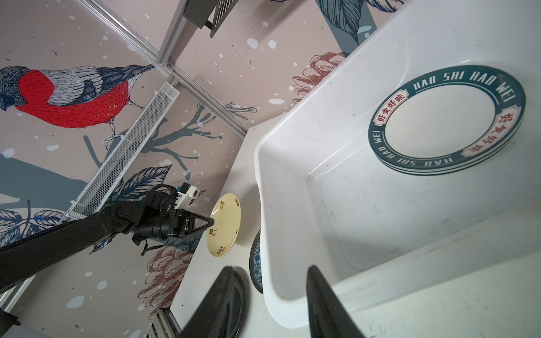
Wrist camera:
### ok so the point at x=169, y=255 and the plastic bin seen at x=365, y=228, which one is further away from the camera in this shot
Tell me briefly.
The point at x=169, y=255 is further.

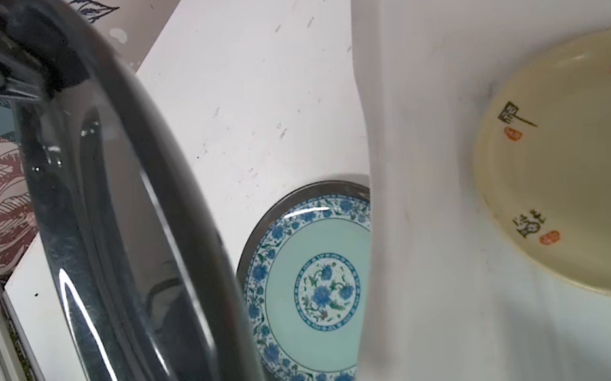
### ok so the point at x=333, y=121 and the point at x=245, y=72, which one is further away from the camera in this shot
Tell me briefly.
The point at x=245, y=72 is further.

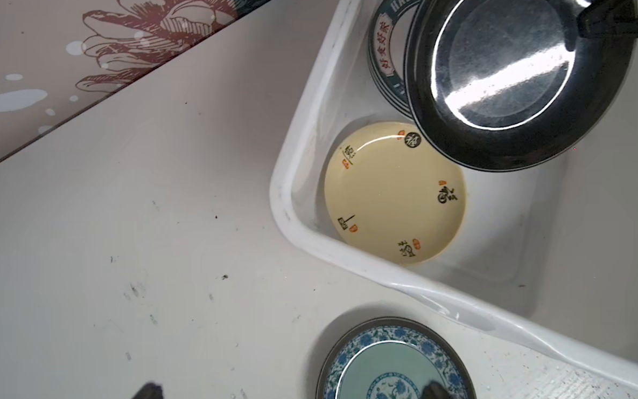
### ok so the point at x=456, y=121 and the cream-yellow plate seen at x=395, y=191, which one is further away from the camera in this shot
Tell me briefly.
The cream-yellow plate seen at x=395, y=191 is further.

